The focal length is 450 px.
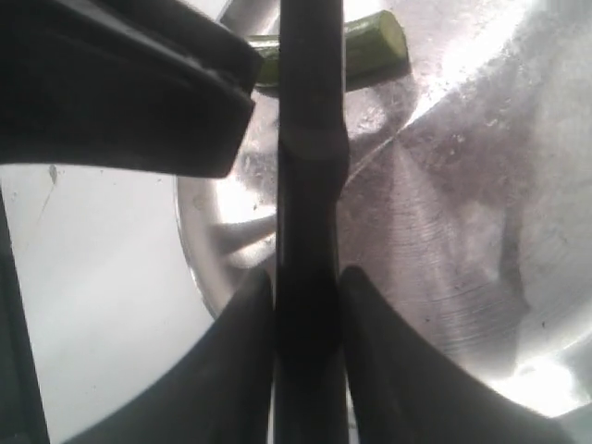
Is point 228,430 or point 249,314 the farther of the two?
point 249,314

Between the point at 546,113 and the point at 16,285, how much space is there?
0.378 metres

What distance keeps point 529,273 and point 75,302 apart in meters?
0.283

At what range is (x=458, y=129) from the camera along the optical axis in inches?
7.92

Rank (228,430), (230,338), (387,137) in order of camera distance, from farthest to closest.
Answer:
(387,137), (230,338), (228,430)

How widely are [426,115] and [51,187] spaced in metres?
0.292

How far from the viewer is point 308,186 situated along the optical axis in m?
0.115

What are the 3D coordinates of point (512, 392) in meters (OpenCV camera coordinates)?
(0.082, 0.071, 0.173)

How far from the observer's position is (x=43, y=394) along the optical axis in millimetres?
316

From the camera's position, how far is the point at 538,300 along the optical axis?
17.4 centimetres

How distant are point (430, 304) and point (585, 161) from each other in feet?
0.268

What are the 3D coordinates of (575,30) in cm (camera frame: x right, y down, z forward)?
(11.3, -6.9, 18.5)

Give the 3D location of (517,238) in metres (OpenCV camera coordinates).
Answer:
(0.088, 0.014, 0.182)

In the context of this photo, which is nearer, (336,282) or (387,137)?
(336,282)

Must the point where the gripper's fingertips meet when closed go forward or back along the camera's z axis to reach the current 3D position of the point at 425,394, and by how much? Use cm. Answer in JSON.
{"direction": "back", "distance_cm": 5.4}

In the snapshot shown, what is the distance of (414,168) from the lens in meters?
0.208

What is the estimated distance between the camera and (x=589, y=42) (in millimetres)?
182

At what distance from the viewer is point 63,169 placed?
13.92 inches

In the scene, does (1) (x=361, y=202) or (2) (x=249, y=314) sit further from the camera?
(1) (x=361, y=202)

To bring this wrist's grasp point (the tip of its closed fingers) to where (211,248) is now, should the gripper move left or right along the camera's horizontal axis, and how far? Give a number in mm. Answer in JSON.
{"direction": "left", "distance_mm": 48}

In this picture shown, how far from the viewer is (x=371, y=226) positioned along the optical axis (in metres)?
0.214

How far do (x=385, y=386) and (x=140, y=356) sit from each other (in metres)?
0.245

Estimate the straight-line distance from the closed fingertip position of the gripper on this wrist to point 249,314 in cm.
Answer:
3.2

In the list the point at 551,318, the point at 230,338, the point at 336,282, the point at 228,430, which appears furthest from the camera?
the point at 551,318

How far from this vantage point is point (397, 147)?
214 mm

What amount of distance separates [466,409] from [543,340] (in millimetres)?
133

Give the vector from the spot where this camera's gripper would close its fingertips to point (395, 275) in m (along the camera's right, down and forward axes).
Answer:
(0.043, -0.001, 0.084)
